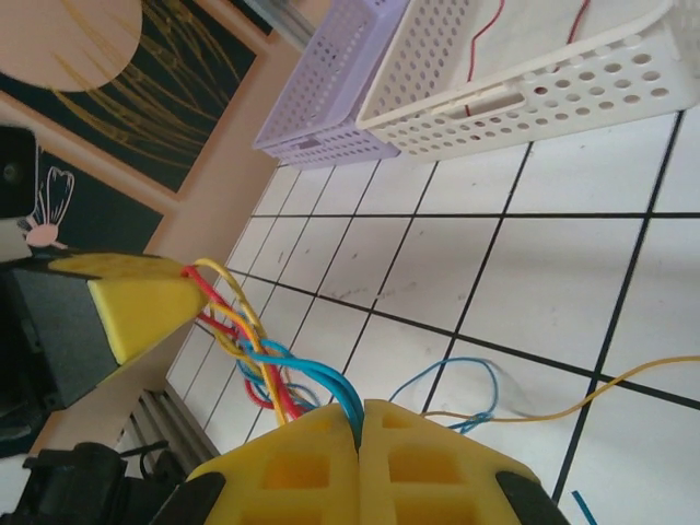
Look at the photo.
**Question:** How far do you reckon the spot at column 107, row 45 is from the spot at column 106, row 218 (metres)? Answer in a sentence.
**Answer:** The segment joining the spot at column 107, row 45 and the spot at column 106, row 218 has a length of 0.272 m.

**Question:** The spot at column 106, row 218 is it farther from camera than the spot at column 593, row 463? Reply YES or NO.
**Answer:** YES

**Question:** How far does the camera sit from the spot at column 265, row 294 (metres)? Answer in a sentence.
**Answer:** The scene depth at the spot at column 265, row 294 is 0.568 m.

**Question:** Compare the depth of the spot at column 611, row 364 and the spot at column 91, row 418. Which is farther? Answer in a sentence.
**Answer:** Out of the spot at column 611, row 364 and the spot at column 91, row 418, the one further from the camera is the spot at column 91, row 418.

